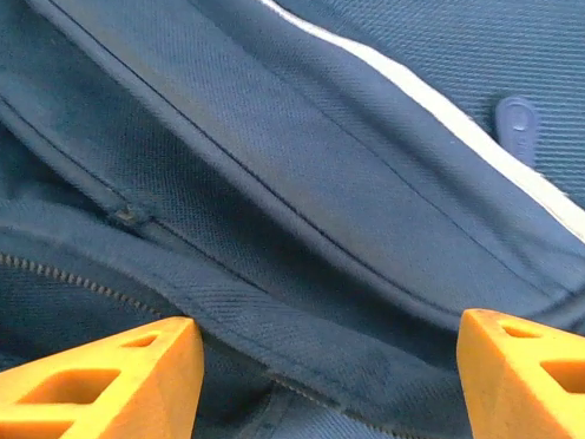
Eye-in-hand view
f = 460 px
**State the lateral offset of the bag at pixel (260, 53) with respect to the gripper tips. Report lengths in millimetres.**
left: 18 millimetres

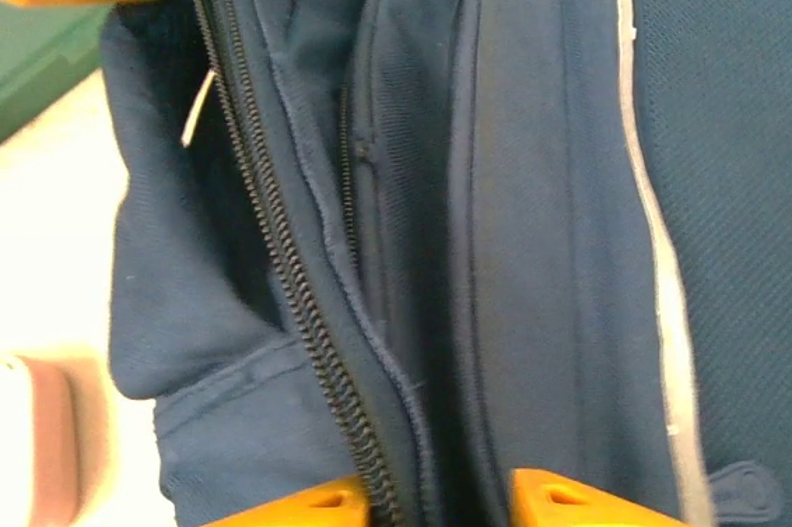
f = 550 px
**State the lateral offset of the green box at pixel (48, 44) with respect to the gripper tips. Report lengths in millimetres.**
left: 175 millimetres

